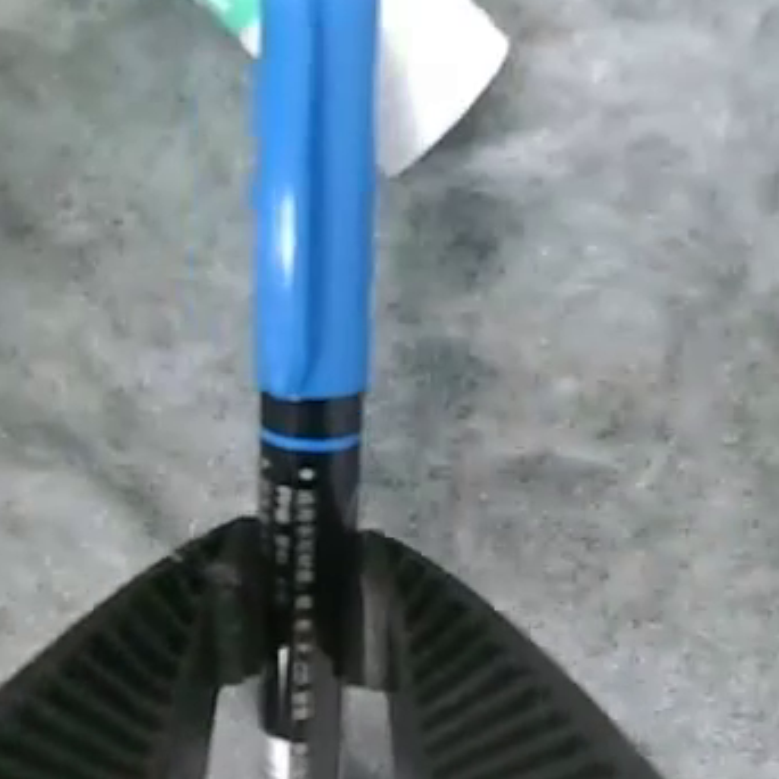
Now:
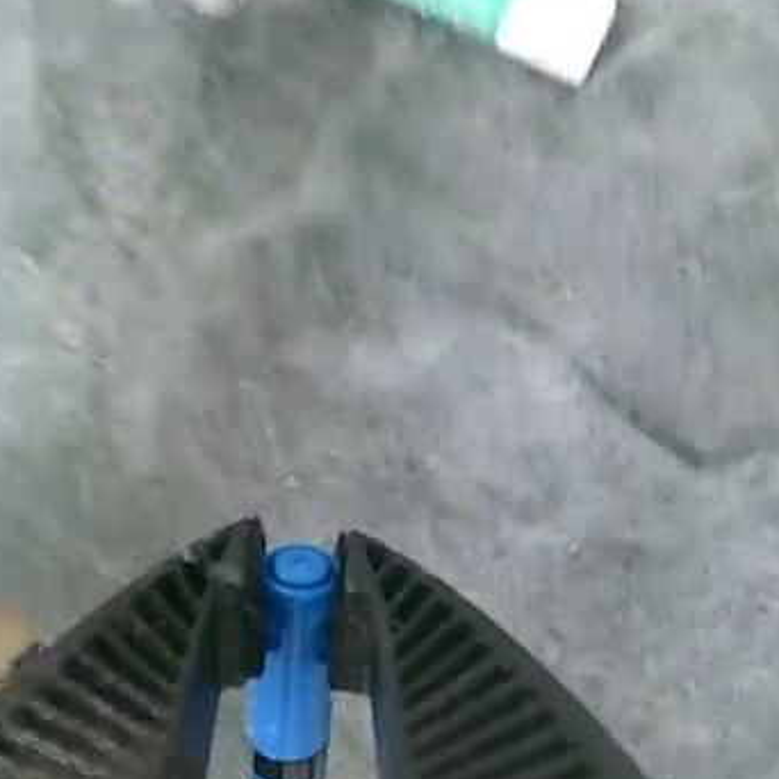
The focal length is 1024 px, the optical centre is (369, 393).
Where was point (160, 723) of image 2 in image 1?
on the gripper
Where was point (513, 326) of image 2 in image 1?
[145, 539]
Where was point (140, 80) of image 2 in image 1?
out of view
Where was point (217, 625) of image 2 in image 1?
on the gripper
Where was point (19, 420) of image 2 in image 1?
out of view
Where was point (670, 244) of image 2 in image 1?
[445, 495]
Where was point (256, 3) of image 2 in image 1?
out of view
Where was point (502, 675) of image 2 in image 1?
on the gripper
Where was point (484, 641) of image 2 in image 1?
on the gripper
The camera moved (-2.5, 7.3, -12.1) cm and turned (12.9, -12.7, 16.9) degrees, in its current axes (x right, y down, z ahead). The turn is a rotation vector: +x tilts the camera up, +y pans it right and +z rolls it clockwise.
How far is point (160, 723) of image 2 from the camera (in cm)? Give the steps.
Match in image 1: it moves with the camera, so can't triangulate
Estimated depth ≈ 9.7 cm
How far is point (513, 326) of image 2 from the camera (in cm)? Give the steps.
Match in image 1: (145, 539)
Lens distortion: small
With the camera's turn undone = (145, 539) rotated by (-12.9, 12.7, -16.9) degrees = (456, 808)
Shift in y = 808 - 326 = 482 px
Pixels from centre = 808 - 393 = 415 px
Depth = (focal length · move down - pixels from centre · move ahead) / shift = (1024 · 7.3 - 415 · (-12.1)) / 482 = (7475.2 - (-5021.5)) / 482 = 12496.7 / 482 = 25.9 cm
